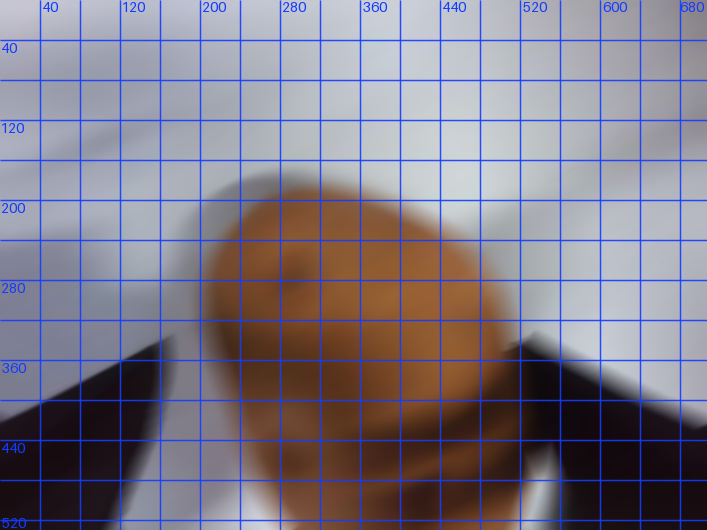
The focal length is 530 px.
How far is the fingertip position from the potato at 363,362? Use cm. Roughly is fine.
approximately 3 centimeters
